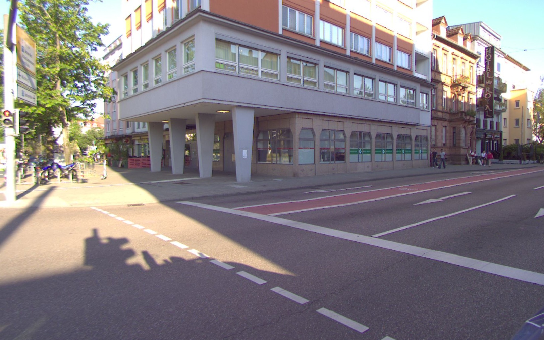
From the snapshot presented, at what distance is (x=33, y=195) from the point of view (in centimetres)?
1279

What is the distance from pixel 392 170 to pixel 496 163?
1804 cm

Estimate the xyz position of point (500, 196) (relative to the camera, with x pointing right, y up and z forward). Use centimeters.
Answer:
(803, -90, 1184)

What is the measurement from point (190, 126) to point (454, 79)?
1142 inches

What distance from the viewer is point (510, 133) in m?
51.5

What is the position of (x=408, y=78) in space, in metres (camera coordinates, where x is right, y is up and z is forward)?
(12.08, 7.77, 29.30)

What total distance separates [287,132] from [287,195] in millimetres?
9569

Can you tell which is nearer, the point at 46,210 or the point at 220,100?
the point at 46,210

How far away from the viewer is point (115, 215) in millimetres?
8775

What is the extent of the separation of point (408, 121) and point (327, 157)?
1137 centimetres

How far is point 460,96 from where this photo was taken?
38112 millimetres

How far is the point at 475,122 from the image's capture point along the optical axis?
134ft

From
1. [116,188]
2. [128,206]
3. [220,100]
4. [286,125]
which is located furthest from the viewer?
[286,125]

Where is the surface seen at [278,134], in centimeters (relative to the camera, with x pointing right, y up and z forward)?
(40, 227, 2228)

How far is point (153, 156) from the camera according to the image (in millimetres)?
27493

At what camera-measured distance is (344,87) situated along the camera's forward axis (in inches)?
946

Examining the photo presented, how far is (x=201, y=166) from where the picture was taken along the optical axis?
21301 millimetres

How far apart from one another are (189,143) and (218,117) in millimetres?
8115

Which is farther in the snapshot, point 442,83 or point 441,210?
point 442,83

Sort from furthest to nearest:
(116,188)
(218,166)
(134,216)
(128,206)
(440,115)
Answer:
1. (440,115)
2. (218,166)
3. (116,188)
4. (128,206)
5. (134,216)

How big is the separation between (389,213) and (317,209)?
75.8 inches

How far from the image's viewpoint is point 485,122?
4384cm

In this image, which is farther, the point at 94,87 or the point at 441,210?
the point at 94,87
